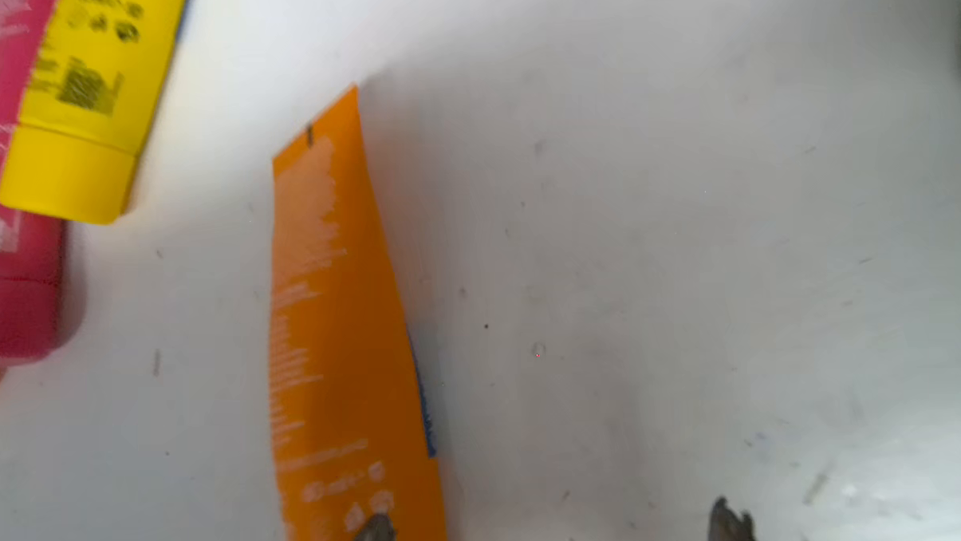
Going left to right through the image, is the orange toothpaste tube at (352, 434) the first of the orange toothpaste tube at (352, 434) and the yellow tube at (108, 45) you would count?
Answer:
No.
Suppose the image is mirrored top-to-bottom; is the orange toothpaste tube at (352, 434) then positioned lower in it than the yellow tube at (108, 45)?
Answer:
No.
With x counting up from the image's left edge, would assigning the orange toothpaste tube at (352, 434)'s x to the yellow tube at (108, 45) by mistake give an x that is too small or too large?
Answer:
Too large.
